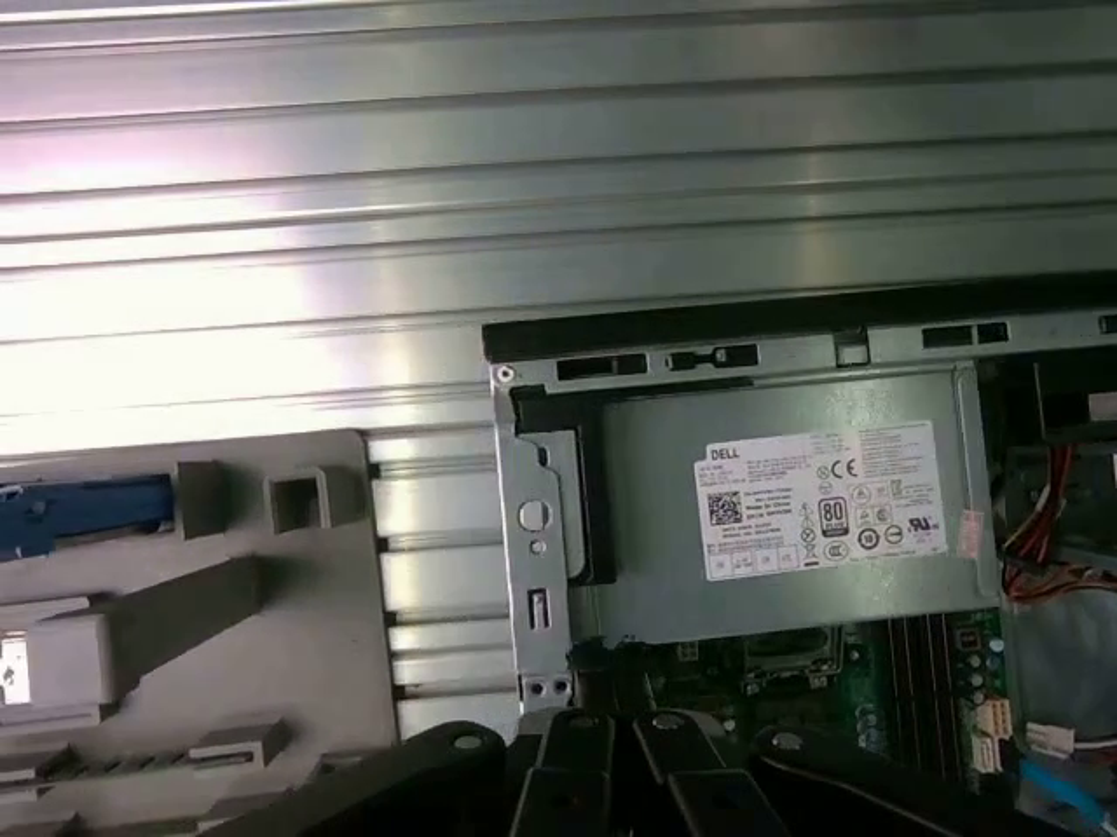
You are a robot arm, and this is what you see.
### To get the grey fixture more centred, should the arm rotate the camera a bit left?
yes

### If the wrist camera rolled 180 degrees about its lens axis, on which side of the grey fixture would the power supply appear, left or right?
left

### If the image is split into two equal columns numbered 0 and 1 from the left, which holds the power supply, column 1 or column 0?
column 1

